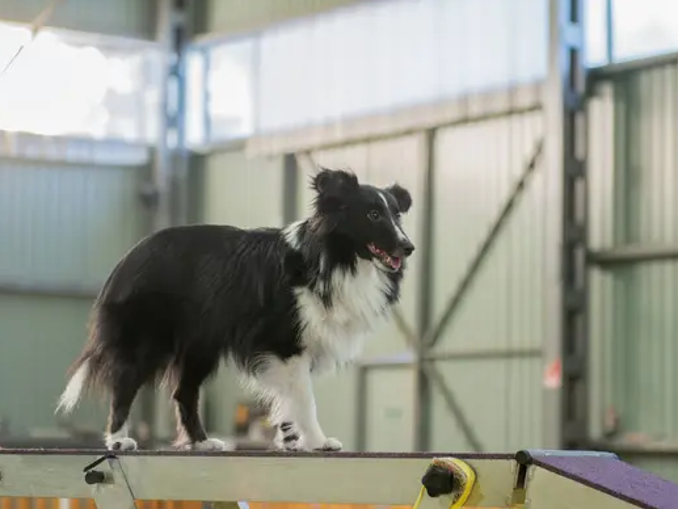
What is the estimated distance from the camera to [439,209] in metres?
12.4

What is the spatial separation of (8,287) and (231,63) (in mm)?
3407

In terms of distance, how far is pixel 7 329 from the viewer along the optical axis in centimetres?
1397

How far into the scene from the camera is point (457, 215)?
12.3 m

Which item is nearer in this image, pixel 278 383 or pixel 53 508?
pixel 278 383

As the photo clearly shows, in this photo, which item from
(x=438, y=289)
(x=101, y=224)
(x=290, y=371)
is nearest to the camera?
(x=290, y=371)

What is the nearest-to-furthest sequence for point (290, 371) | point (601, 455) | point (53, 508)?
1. point (601, 455)
2. point (290, 371)
3. point (53, 508)

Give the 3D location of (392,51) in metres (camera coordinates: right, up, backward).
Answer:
(0.52, 1.96, -12.91)

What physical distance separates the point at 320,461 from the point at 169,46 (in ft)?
38.9

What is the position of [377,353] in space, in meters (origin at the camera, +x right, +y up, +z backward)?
(0.36, -0.95, -12.79)

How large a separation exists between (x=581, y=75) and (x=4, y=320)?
21.6 feet

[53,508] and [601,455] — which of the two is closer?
[601,455]

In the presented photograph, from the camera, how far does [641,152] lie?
35.4ft

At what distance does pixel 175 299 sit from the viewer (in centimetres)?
480

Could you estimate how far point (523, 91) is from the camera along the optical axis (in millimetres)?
11624

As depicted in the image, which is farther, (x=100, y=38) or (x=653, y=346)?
(x=100, y=38)

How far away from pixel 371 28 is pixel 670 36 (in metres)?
3.41

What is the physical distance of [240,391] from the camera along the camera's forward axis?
46.6 feet

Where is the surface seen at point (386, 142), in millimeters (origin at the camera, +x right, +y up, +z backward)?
(460, 1092, -13004)

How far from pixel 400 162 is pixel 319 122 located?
3.87 ft

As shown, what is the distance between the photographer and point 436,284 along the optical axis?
488 inches

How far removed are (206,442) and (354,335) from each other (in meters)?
0.71

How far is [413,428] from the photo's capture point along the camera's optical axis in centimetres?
1230
